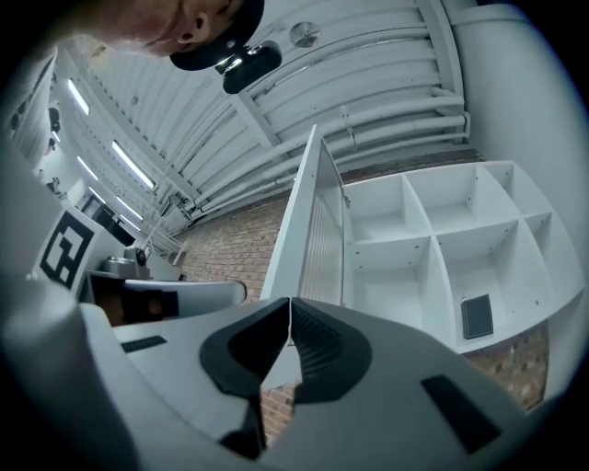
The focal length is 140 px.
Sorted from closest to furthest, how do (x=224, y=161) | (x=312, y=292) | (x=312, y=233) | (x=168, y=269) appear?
(x=312, y=292)
(x=312, y=233)
(x=168, y=269)
(x=224, y=161)

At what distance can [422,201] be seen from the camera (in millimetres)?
541

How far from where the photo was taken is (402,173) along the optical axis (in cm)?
48.1

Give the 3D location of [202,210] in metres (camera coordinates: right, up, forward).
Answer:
(-1.511, 0.358, 2.017)

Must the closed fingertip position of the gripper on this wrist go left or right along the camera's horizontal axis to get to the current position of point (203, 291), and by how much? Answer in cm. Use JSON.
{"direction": "left", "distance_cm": 6.8}

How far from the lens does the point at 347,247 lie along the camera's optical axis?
1.429 ft

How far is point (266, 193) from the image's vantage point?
1673 millimetres

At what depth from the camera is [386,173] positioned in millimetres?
930

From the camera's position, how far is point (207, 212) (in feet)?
6.611

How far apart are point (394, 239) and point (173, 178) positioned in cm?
301.1

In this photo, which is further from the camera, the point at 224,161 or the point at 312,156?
the point at 224,161

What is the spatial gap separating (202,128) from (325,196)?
1969mm

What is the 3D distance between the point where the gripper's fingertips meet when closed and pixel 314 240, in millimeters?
127

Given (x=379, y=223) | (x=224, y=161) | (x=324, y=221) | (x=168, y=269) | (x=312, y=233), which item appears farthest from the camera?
(x=224, y=161)

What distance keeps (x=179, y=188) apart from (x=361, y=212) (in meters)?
2.811

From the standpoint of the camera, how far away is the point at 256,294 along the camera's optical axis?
861mm

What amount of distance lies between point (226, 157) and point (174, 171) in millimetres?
1246

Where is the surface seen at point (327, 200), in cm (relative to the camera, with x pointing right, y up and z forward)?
(8.0, 7.9, 33.1)

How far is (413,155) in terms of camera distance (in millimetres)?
888

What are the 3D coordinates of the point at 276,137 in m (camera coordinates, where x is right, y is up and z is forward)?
(-0.192, 1.021, 1.324)

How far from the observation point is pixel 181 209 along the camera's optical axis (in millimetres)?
2243

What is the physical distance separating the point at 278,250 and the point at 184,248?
105.96 inches

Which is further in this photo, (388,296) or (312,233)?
(388,296)

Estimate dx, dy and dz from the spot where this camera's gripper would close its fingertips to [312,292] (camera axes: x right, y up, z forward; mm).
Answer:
(33, -35, 83)

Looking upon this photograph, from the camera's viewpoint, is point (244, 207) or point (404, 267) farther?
point (244, 207)

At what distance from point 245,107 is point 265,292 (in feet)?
4.938

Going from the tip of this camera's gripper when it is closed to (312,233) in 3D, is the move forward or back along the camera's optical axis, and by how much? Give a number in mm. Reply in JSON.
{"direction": "forward", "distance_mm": 112}
